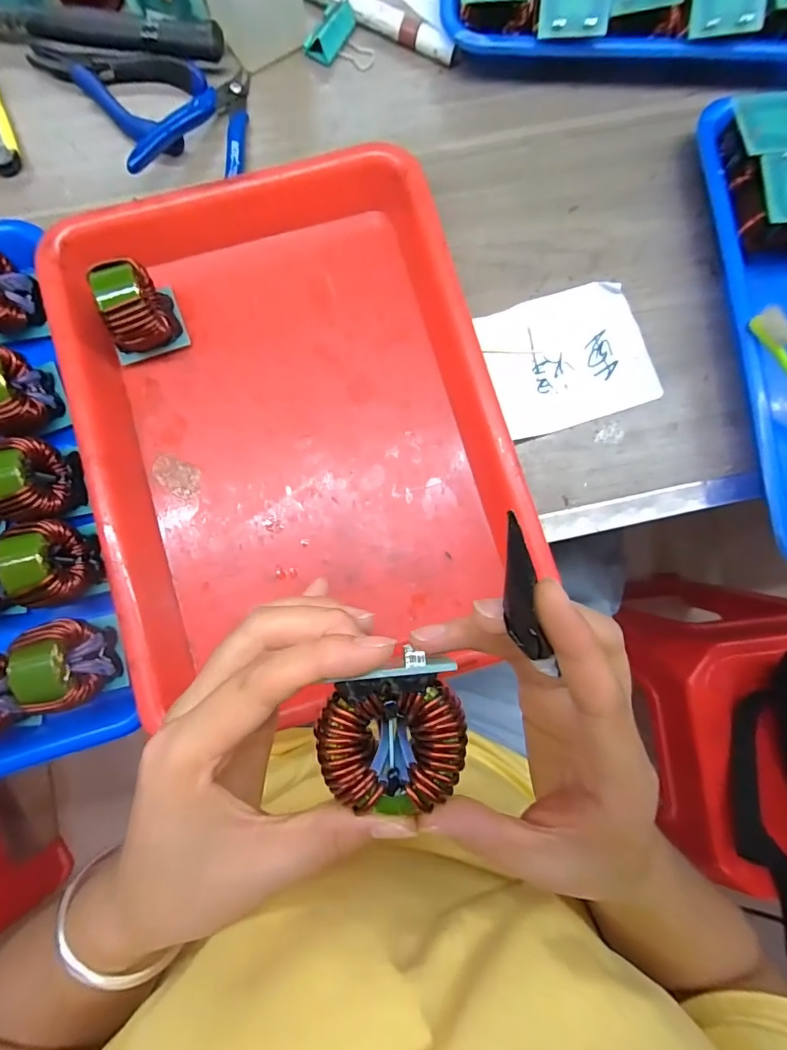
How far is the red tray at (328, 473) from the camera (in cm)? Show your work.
Opposite edges: (246, 178), (399, 642)
Physical span ≈ 31.5 cm
Span in the image = √((399 − 246)² + (642 − 178)²) = 489 px
Focal length ≈ 460 px
Depth = focal length × physical span / span in the image = 460 × 31.5 / 489 = 29.6 cm
